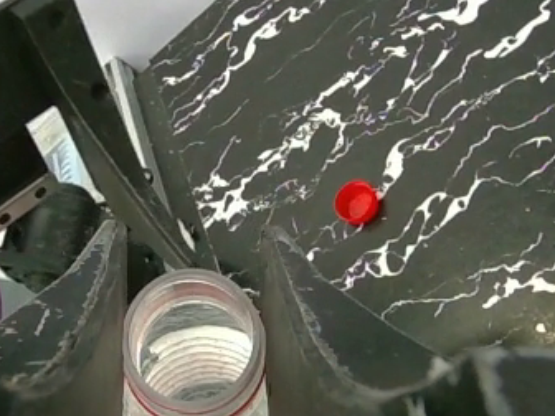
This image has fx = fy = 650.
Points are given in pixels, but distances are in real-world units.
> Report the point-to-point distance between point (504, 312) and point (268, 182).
It comes to 8.9 inches.
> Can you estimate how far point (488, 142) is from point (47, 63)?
About 13.1 inches apart.
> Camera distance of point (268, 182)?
Roughly 22.4 inches from the viewpoint.
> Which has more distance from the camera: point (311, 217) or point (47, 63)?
Point (311, 217) is further.
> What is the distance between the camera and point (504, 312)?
Its depth is about 16.7 inches.
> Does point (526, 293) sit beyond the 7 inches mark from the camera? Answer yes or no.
yes
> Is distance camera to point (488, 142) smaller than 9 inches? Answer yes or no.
no
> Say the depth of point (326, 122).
21.9 inches.
